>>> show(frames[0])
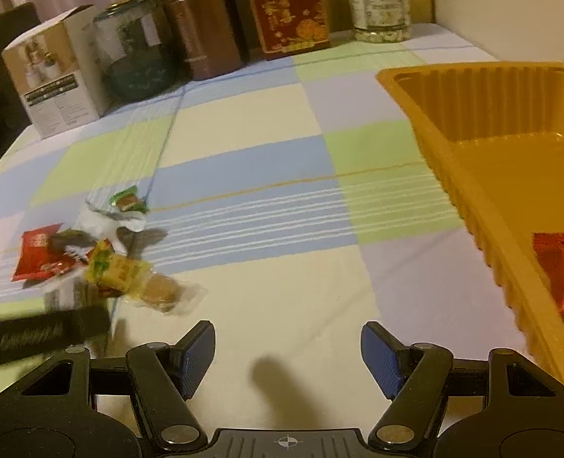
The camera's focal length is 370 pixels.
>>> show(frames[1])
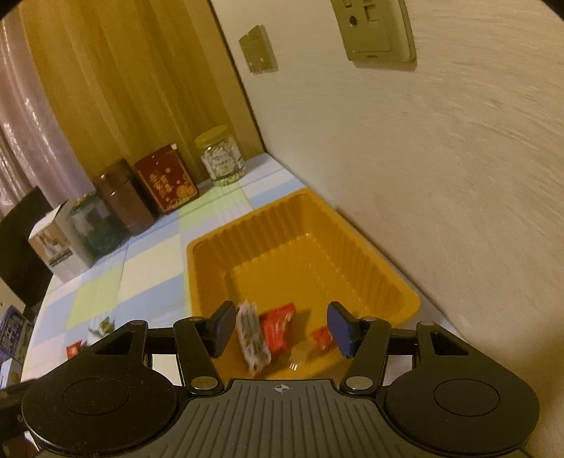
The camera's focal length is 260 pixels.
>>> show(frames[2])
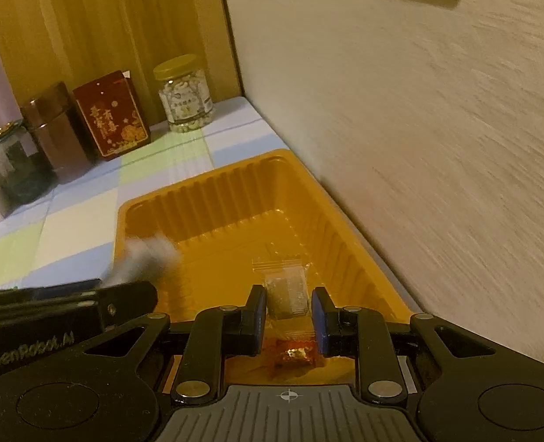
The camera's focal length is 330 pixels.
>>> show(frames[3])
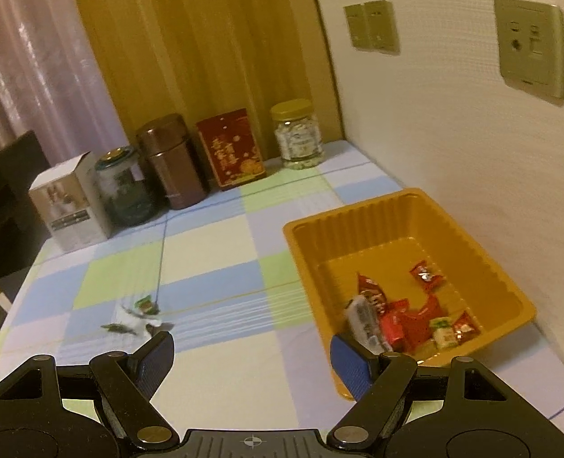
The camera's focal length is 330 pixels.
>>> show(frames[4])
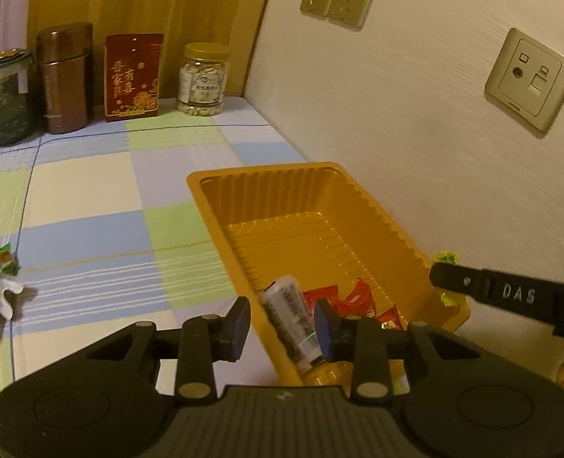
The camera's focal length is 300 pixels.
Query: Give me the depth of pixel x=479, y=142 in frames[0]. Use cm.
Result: Measured from the camera, pixel x=479, y=142 in frames[0] is 28.6 cm away.
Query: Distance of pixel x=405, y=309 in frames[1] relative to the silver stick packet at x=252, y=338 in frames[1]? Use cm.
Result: Measured point to point, the silver stick packet at x=252, y=338 in frames[1] and pixel x=405, y=309 in frames[1] are 16.0 cm apart.
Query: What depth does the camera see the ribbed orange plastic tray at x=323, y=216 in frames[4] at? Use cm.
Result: Judging by eye, the ribbed orange plastic tray at x=323, y=216 in frames[4] is 42.5 cm from the camera.
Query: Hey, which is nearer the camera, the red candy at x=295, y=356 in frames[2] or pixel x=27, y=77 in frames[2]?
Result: Comparing the red candy at x=295, y=356 in frames[2] and pixel x=27, y=77 in frames[2], the smaller distance from the camera belongs to the red candy at x=295, y=356 in frames[2].
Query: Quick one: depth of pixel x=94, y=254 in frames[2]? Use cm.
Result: The distance from the camera to pixel x=94, y=254 in frames[2] is 41.0 cm.
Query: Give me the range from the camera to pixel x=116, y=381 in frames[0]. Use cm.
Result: In camera coordinates, pixel x=116, y=381 in frames[0] has a depth of 8.0 cm.
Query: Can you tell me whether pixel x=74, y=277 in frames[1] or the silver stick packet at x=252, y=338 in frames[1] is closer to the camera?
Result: Between pixel x=74, y=277 in frames[1] and the silver stick packet at x=252, y=338 in frames[1], the one more in the foreground is the silver stick packet at x=252, y=338 in frames[1].
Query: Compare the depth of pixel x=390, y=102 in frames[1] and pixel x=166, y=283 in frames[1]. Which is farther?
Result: Of pixel x=390, y=102 in frames[1] and pixel x=166, y=283 in frames[1], the camera is farther from pixel x=166, y=283 in frames[1].
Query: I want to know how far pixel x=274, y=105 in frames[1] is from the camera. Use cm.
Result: Pixel x=274, y=105 in frames[1] appears at a camera distance of 48.5 cm.
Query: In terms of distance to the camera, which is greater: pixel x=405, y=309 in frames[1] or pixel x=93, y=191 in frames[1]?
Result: Measured from the camera, the farther of pixel x=405, y=309 in frames[1] and pixel x=93, y=191 in frames[1] is pixel x=93, y=191 in frames[1].
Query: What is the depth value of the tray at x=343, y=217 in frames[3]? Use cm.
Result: Along the camera's viewing axis, the tray at x=343, y=217 in frames[3] is 46.2 cm out.
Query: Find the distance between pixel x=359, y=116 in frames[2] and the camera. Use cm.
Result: The depth at pixel x=359, y=116 in frames[2] is 27.1 cm.
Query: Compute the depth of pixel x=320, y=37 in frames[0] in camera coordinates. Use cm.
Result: Pixel x=320, y=37 in frames[0] is at a depth of 51.6 cm.
